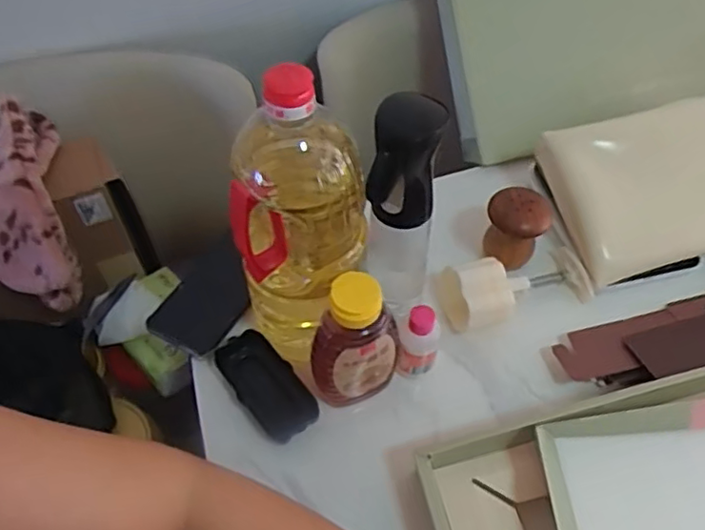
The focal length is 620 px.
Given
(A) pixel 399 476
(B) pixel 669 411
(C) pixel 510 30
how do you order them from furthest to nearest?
(C) pixel 510 30 > (A) pixel 399 476 > (B) pixel 669 411

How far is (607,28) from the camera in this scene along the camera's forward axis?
82.6 cm

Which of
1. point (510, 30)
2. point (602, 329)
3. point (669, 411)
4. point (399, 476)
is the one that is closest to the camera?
point (669, 411)

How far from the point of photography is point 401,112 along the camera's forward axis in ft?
1.51

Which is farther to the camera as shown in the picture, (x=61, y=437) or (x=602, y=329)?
(x=602, y=329)

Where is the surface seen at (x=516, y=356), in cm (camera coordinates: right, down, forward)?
(16.1, 8.9, 61.3)

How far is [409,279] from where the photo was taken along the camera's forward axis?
60.6cm

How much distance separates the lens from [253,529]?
1.275 feet

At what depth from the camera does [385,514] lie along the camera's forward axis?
0.53 meters

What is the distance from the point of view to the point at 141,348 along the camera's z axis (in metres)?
0.71

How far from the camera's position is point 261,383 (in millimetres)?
611

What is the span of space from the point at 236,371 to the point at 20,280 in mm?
264

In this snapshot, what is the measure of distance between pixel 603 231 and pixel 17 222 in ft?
1.98

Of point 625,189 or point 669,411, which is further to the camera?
point 625,189

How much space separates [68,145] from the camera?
712 millimetres

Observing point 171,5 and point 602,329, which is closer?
point 602,329

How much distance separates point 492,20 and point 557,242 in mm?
349

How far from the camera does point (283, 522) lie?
1.309ft

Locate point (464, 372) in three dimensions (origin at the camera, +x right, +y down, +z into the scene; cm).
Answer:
(10.9, 10.4, 60.8)

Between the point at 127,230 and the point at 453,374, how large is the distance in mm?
417

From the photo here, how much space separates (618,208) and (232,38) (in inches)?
26.59

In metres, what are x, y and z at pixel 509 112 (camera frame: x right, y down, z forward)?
(0.236, -0.230, 0.940)

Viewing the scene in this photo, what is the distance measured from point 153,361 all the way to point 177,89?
0.35 meters
